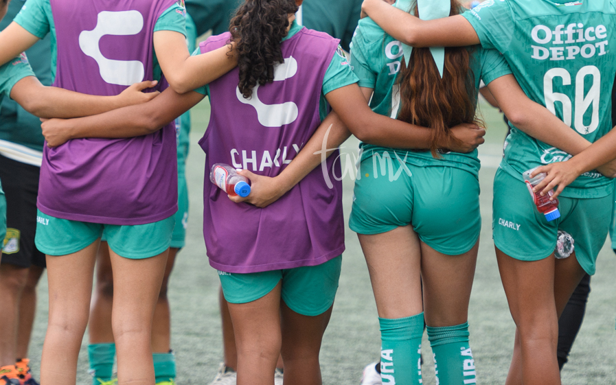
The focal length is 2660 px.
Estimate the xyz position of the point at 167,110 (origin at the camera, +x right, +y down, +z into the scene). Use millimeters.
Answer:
(-466, -273, 8829)

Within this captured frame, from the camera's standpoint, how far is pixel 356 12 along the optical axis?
1249 cm

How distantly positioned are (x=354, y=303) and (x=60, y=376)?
804cm

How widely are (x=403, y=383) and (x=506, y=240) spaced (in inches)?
23.2

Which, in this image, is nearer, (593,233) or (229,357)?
(593,233)

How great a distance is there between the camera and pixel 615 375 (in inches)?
528

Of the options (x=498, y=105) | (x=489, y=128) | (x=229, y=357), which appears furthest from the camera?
(x=489, y=128)

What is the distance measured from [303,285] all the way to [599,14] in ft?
4.49

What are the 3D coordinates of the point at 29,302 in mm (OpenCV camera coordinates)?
(-1292, 512, 12389)

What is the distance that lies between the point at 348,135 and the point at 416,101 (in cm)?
39

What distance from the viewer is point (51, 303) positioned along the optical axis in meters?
9.10

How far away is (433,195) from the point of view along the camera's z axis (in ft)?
28.6

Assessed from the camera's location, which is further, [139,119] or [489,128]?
[489,128]

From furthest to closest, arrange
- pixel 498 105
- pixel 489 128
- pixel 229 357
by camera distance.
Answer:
pixel 489 128 → pixel 229 357 → pixel 498 105

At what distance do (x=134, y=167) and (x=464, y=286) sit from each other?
1.17 m

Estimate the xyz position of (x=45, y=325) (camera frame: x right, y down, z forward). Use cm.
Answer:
(-154, 78, 1571)

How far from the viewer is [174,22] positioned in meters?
8.89

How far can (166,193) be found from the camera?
29.7 ft

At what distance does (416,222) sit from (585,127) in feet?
2.10

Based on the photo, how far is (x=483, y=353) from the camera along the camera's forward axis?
564 inches

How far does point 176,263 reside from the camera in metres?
19.7

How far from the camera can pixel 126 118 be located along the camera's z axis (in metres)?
8.78
